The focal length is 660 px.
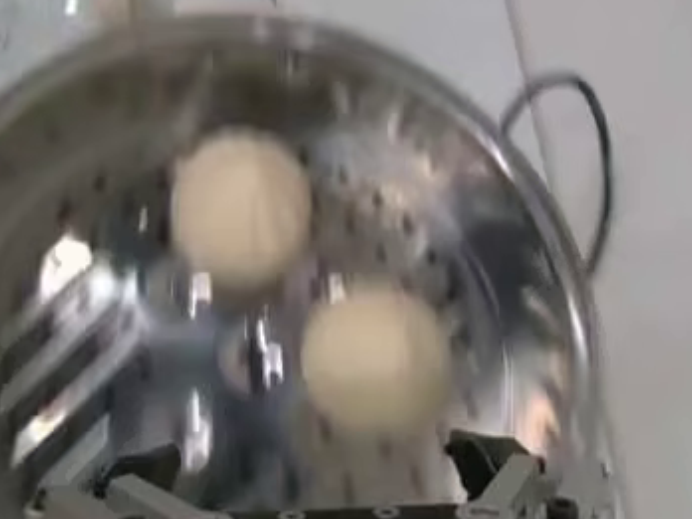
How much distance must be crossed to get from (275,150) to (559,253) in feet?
0.473

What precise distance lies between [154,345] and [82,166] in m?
0.104

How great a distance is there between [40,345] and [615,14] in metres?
0.599

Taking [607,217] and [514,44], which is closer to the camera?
[607,217]

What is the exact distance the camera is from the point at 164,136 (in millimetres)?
362

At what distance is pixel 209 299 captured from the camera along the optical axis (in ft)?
1.099

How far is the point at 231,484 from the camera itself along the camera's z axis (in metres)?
0.305

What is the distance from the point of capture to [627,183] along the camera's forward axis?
1.949 feet

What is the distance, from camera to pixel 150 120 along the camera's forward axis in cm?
35.3

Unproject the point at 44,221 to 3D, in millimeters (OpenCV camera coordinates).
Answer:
(-155, -20, 327)

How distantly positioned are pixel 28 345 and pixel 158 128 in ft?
0.444

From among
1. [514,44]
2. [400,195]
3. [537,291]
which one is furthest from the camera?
[514,44]

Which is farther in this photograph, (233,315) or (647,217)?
(647,217)

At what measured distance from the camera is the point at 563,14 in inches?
25.36

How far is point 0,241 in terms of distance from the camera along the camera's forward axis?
1.027 feet

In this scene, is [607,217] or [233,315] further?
[607,217]

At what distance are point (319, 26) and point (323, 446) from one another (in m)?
0.205

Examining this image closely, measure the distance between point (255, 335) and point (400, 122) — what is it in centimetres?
13.4

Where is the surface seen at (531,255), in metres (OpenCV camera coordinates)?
(0.088, -0.001, 0.326)

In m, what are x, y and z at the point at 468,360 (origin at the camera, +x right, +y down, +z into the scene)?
(0.064, 0.054, 0.354)

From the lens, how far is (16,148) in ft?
0.959

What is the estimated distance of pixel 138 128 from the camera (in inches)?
13.91

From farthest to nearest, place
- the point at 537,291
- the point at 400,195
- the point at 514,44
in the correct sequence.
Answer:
the point at 514,44
the point at 400,195
the point at 537,291
